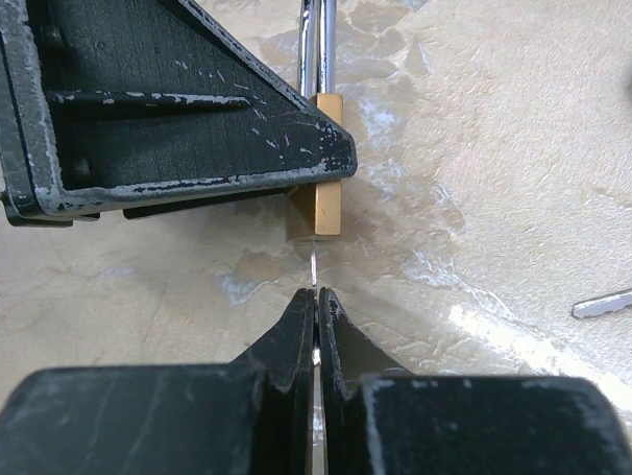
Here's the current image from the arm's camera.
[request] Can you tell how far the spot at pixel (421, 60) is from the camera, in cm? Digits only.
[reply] 20
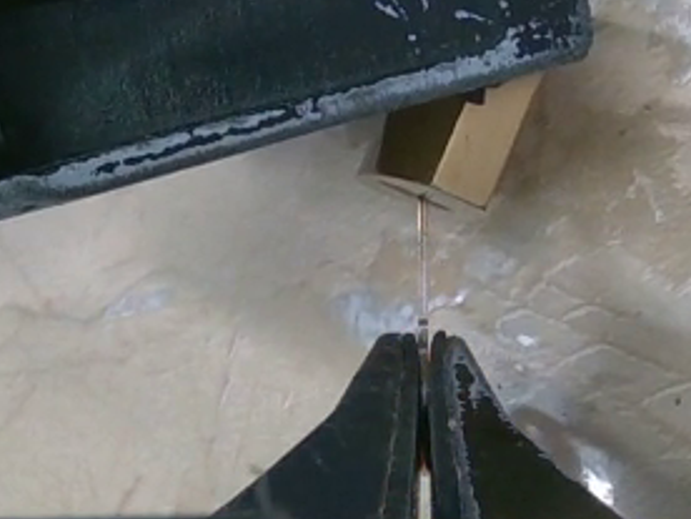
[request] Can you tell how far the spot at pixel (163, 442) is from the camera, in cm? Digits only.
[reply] 23
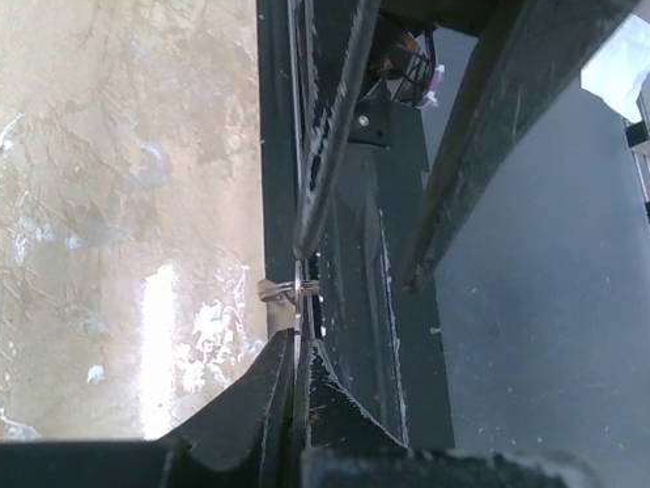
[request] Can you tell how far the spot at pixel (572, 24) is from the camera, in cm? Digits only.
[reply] 9
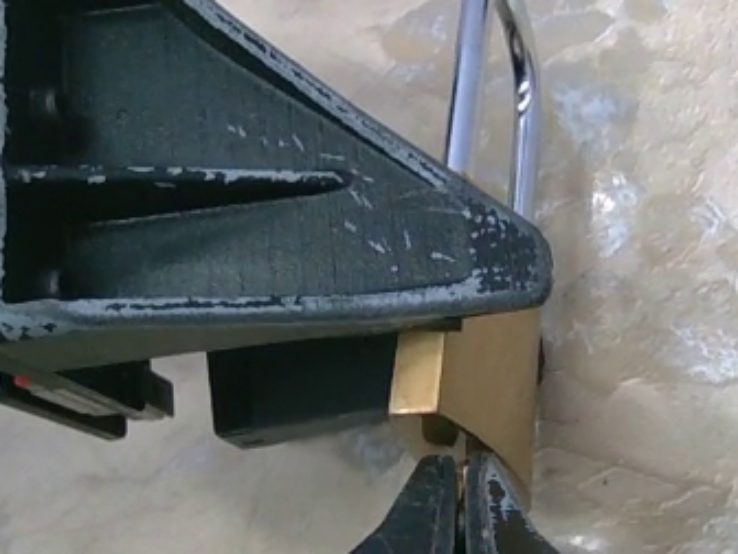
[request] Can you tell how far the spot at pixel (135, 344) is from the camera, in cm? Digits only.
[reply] 13
